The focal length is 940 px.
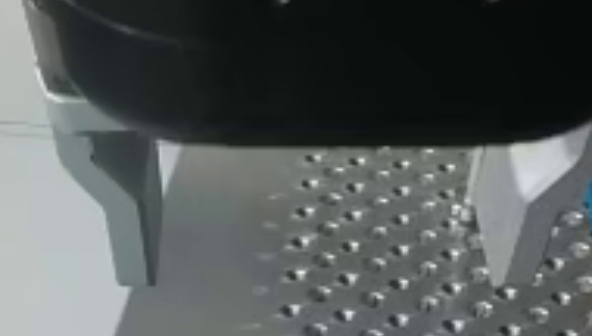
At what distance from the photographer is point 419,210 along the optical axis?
1.318 feet

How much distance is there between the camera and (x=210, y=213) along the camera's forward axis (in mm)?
395

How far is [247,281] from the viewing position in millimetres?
361

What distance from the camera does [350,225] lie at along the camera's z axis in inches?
15.42

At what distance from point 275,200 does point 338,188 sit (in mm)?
29

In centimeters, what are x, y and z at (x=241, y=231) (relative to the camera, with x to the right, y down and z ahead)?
(-2.2, 2.6, 38.6)

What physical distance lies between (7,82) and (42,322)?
46.3cm

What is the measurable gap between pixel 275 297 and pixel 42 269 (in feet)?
3.446

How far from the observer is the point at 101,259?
1357mm

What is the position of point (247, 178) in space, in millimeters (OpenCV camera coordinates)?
(-21, 5, 415)

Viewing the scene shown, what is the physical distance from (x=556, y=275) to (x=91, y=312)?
0.993 m

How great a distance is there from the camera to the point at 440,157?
0.433 metres

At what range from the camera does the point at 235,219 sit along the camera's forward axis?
39.2 centimetres

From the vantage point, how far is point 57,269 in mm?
1340

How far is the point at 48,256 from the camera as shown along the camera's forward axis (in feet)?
4.456

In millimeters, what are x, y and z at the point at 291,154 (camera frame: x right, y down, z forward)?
(-2, -6, 431)

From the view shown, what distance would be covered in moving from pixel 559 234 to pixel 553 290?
33mm
